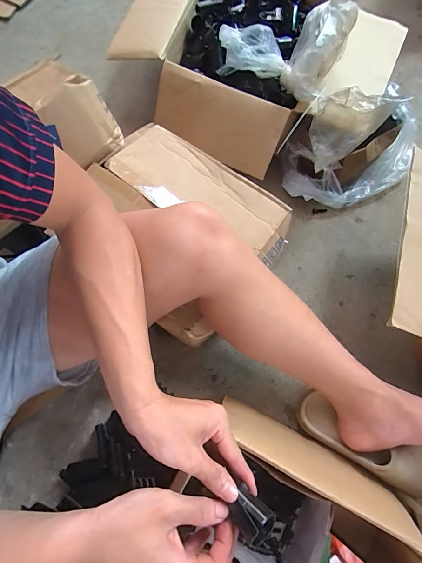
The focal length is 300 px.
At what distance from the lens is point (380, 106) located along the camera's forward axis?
43.3 cm

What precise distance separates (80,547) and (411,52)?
1.15m

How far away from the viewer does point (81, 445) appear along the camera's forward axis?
1.716 feet

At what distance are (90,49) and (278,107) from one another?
578mm

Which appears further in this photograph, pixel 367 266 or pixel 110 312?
pixel 367 266

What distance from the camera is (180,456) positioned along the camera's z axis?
0.940ft

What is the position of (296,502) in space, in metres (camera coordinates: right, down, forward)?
(0.140, 0.357, 0.480)

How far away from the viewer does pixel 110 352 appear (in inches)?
12.16

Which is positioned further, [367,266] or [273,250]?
[367,266]

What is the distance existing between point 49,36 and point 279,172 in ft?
2.24

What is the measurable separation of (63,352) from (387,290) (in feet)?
1.90

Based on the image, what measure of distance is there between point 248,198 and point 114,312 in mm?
308

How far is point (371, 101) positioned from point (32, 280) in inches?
21.31

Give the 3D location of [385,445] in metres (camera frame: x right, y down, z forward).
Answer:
(0.258, 0.241, 0.430)

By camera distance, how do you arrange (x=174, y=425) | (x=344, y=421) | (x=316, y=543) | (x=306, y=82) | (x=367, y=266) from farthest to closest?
(x=367, y=266), (x=306, y=82), (x=344, y=421), (x=316, y=543), (x=174, y=425)

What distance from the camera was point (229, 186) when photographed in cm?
52.4

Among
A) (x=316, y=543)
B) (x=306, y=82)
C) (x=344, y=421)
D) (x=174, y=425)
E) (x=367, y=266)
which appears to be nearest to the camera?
(x=174, y=425)

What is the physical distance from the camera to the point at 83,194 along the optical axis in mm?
323

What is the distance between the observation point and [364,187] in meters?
0.60

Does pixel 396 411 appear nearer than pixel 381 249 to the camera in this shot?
Yes

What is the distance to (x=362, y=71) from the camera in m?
0.53

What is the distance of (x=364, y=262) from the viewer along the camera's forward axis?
1.969 feet

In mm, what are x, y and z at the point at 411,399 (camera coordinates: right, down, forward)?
(294, 172, 426)
